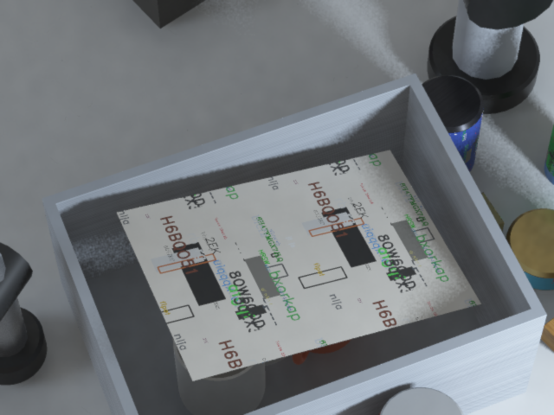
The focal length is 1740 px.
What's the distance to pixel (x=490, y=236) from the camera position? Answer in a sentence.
It's 168 cm away.
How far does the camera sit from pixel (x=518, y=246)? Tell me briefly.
182 cm from the camera.
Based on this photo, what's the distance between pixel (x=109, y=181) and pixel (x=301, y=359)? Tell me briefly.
Around 26 cm, point to point.
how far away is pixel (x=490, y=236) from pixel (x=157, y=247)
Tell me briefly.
Straight line: 32 cm.
